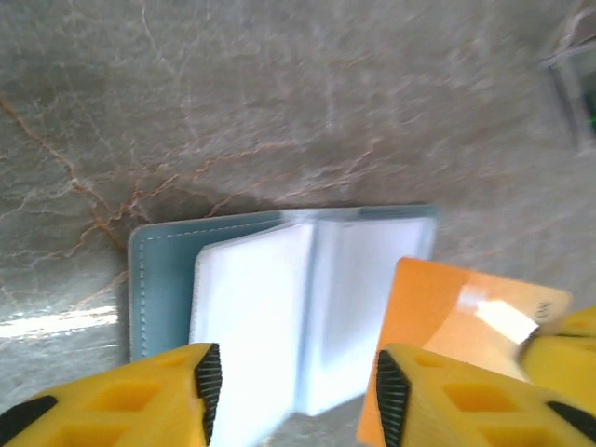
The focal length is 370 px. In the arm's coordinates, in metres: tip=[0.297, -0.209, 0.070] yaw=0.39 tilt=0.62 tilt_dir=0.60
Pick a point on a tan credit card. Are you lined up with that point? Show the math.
Tan credit card: at (467, 316)
Where the gripper would land if lowered straight down: (221, 287)
Error right in the image ≈ 0.062 m
Error up in the image ≈ -0.007 m
Image right, in the arm's axes = (cos(yaw), sin(yaw)) = (cos(0.39), sin(0.39)) = (0.925, 0.380)
Image up, in the arm's axes = (-sin(yaw), cos(yaw)) = (-0.380, 0.925)
Move = error right × image right + error up × image up = 0.062 × (0.925, 0.380) + (-0.007) × (-0.380, 0.925) = (0.060, 0.017) m
New position = tip + move = (0.297, -0.209) + (0.060, 0.017) = (0.357, -0.192) m
Length of the move = √(0.060² + 0.017²) = 0.062 m
Lined up (within 0.02 m)? 0.062 ≥ 0.02, so no
